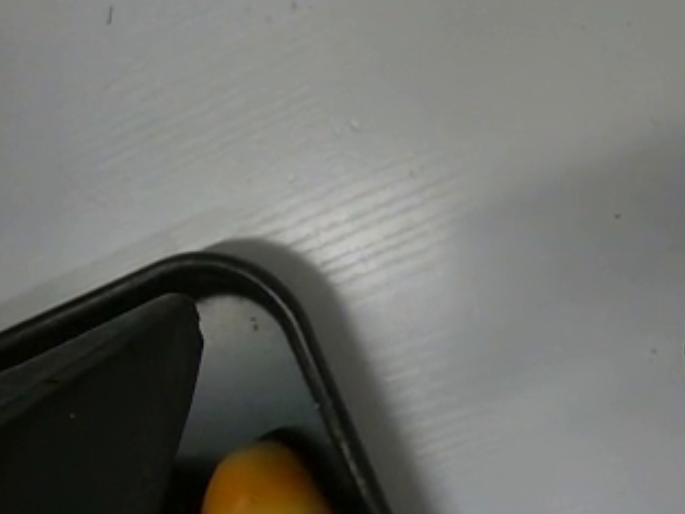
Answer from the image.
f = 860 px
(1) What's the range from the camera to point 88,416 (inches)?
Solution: roughly 5 in
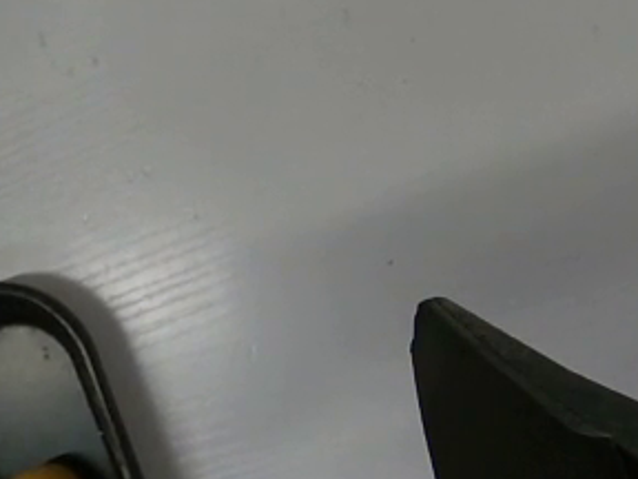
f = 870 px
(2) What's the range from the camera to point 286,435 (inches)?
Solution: roughly 12 in
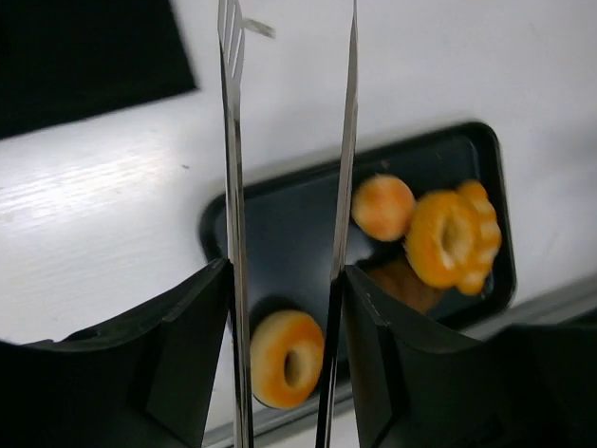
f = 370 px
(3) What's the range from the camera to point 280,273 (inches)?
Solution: roughly 15 in
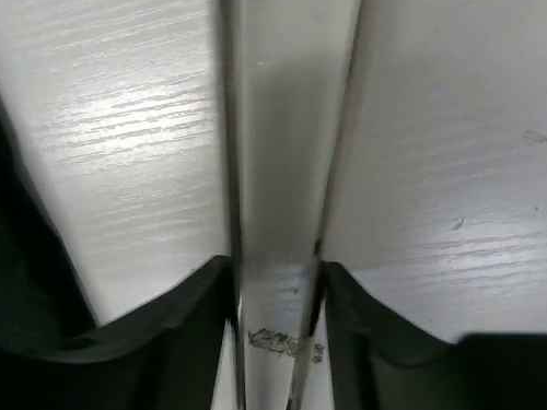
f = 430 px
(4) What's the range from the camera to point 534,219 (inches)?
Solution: roughly 6 in
